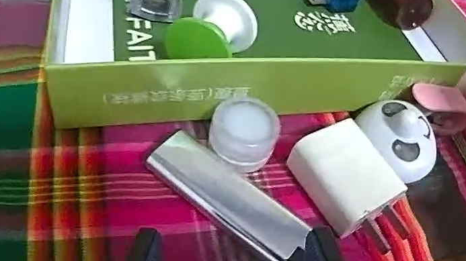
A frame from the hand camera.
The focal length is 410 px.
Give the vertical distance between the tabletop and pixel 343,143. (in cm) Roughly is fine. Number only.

2

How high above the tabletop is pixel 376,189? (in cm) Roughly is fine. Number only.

2

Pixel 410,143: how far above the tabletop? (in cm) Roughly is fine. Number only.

2

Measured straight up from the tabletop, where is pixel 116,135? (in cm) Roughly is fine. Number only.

0

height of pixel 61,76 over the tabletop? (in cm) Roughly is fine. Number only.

3

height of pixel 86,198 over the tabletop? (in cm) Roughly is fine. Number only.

0

